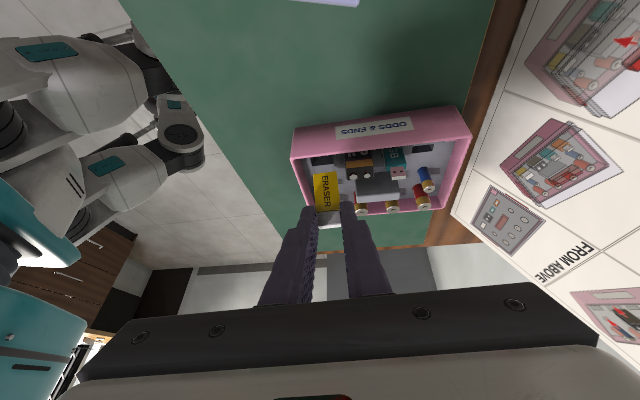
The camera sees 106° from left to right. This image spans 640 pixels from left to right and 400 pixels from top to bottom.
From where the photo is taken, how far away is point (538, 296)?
0.214 feet

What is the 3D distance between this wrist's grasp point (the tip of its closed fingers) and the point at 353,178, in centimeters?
4.7

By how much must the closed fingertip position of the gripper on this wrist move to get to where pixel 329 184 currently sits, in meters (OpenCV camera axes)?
(0.001, -0.028, 0.011)

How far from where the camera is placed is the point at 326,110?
0.233 m

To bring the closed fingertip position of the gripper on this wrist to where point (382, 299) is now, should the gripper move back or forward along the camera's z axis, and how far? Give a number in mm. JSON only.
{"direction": "back", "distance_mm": 135}

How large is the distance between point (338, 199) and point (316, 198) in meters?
0.020

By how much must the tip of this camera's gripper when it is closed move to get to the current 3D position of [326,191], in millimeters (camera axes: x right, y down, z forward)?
(-2, -22, 8)

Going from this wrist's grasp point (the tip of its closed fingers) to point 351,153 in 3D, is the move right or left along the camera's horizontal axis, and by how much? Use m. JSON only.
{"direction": "right", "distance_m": 0.023}

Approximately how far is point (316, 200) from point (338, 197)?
2.0cm

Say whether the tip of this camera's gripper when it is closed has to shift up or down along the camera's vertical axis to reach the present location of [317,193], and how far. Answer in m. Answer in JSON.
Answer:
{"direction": "up", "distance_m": 0.020}

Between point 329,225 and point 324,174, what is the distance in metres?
0.049

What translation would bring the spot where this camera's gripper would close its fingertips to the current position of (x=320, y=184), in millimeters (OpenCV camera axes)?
(-7, -28, 12)

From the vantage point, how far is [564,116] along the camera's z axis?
0.185 m

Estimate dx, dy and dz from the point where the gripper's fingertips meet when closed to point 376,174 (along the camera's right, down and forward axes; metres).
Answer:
(0.053, -0.041, 0.049)

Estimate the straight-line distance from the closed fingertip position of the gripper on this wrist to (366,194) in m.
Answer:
0.057

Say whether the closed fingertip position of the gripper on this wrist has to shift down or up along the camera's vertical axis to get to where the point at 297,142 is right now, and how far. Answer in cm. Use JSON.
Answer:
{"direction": "up", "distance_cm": 7.0}

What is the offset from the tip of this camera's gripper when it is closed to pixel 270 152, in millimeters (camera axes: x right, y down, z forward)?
(-65, -69, 70)

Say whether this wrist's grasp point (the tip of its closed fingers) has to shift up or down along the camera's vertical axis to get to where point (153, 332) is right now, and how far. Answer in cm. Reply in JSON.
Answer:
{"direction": "down", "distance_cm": 2.6}

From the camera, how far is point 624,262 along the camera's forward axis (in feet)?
0.657

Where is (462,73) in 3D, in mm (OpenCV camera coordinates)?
(120, -107, 203)
